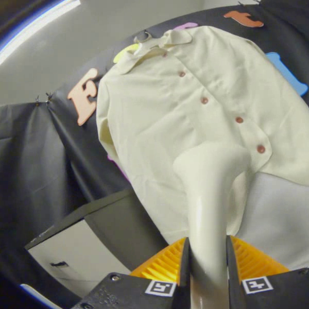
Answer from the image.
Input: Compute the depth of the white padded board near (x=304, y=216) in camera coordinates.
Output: 8 in
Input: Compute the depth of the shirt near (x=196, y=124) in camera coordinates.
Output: 12 in
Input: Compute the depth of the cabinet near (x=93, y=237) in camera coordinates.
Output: 9 in
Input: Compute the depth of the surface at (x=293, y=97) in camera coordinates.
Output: 9 in
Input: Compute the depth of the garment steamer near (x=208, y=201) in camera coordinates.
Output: 5 in
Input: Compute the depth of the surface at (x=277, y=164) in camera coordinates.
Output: 9 in
